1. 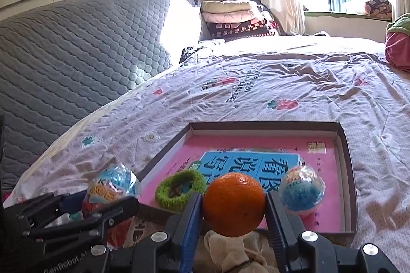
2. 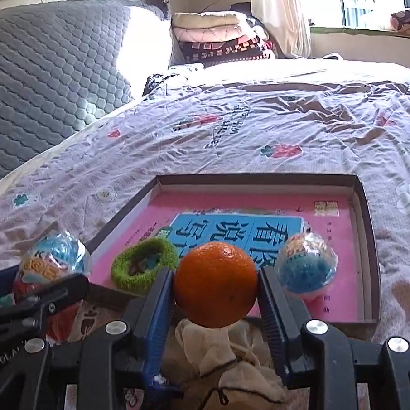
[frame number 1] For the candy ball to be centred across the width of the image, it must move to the left.
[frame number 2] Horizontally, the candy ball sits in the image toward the right.
